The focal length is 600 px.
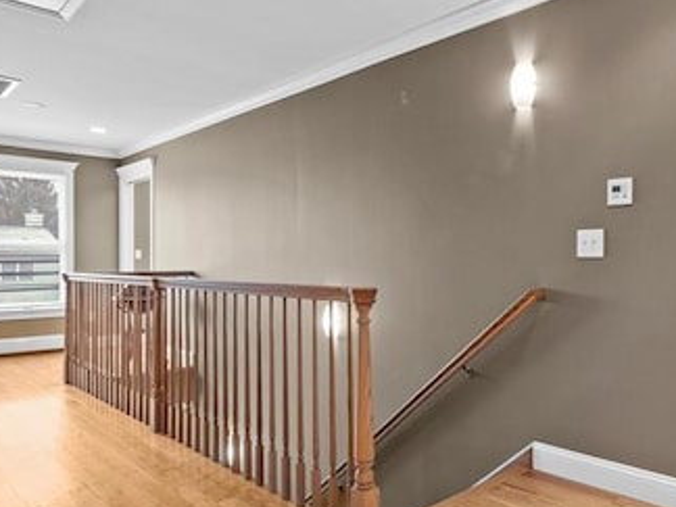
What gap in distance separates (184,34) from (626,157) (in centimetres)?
270

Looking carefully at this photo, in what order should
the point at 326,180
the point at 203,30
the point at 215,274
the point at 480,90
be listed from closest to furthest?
1. the point at 480,90
2. the point at 203,30
3. the point at 326,180
4. the point at 215,274

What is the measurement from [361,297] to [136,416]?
2.49 metres

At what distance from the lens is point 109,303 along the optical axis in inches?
181

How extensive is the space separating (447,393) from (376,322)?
800mm

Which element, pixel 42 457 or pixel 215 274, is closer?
pixel 42 457

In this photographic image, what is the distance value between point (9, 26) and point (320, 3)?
72.9 inches

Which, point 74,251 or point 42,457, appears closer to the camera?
point 42,457

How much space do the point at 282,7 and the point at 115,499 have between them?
256cm

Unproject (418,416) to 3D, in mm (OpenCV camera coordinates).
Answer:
(504, 983, 3581)

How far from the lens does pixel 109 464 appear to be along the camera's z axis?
128 inches

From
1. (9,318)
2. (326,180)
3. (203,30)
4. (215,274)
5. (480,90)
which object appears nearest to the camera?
(480,90)

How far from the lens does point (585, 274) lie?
264 cm

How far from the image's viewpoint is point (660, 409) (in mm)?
2332

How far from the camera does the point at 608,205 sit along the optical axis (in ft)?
8.38

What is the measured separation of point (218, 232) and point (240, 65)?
187cm

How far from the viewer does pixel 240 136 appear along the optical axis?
18.1 feet

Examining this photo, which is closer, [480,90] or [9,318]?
[480,90]

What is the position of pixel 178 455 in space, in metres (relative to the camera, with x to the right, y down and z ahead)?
(-0.81, 1.07, 3.33)

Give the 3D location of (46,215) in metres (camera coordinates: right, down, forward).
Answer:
(-3.23, -0.42, 7.56)

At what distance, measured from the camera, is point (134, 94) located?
209 inches

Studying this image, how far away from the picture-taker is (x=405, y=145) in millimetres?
3729

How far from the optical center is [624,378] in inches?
96.7
